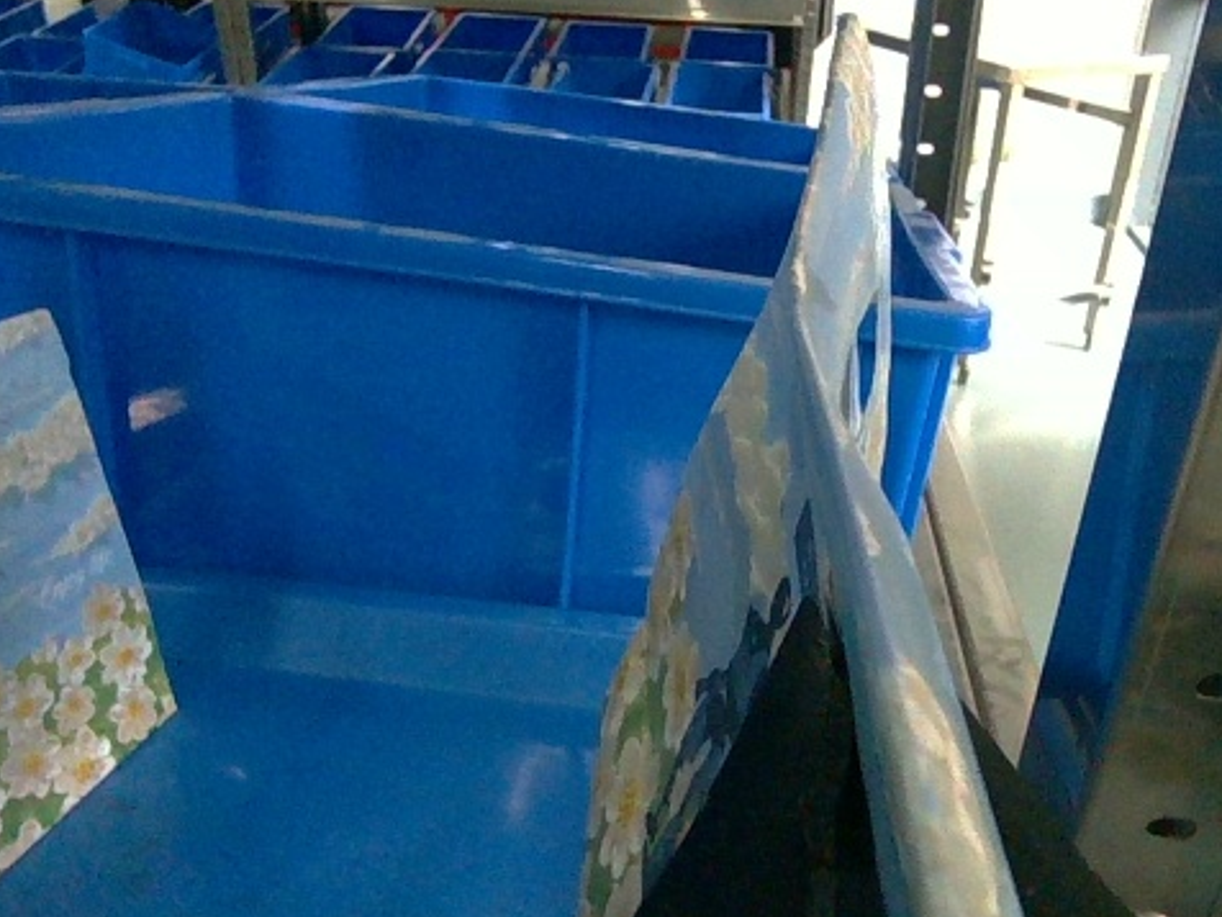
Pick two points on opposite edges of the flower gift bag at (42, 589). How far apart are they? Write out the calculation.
True size ~ 16.2 cm
Edge pixels: (42, 312), (42, 833)
Size in pixels = 833 - 312 = 521 px
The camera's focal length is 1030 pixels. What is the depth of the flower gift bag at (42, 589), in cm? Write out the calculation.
Distance = focal length * true size / size in pixels = 1030 * 16.2 / 521 = 32.0 cm
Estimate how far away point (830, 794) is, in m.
0.07
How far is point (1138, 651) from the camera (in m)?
0.24
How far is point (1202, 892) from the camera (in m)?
0.27
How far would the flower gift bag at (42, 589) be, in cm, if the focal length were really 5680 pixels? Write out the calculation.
Distance = focal length * true size / size in pixels = 5680 * 16.2 / 521 = 176.6 cm
